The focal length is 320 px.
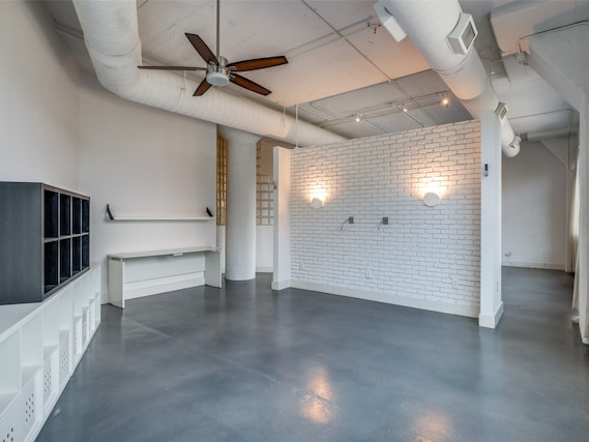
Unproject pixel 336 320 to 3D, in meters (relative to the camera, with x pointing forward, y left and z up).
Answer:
(4.40, -0.58, -1.37)

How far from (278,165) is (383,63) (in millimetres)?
2546

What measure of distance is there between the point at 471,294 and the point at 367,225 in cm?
184

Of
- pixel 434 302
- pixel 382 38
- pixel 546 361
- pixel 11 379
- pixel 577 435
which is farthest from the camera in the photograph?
pixel 434 302

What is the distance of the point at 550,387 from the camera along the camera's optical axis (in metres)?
2.69

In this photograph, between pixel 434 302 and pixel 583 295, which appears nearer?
pixel 583 295

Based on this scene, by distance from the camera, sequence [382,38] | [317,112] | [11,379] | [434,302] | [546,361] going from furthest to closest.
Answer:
[317,112] → [434,302] → [382,38] → [546,361] → [11,379]

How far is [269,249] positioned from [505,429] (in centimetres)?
684

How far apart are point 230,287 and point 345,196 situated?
2.95 metres

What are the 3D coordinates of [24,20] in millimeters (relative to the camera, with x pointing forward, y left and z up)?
(2896, 2542, 1887)

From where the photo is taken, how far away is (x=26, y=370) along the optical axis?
2.00 m

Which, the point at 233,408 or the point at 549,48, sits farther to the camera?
the point at 549,48

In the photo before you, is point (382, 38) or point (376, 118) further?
point (376, 118)

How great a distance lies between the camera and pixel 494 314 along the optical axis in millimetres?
4216

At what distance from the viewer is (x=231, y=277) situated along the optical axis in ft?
23.8

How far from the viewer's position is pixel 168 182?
19.7 ft

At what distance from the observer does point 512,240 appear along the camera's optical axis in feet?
31.4

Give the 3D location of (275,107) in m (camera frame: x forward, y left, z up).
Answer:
(6.94, 0.42, 2.49)

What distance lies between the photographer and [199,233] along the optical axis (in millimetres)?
6589

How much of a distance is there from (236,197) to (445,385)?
5556 millimetres

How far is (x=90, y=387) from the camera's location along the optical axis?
8.33 feet

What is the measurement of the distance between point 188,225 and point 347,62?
4.16 m

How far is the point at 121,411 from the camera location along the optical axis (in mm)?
2244
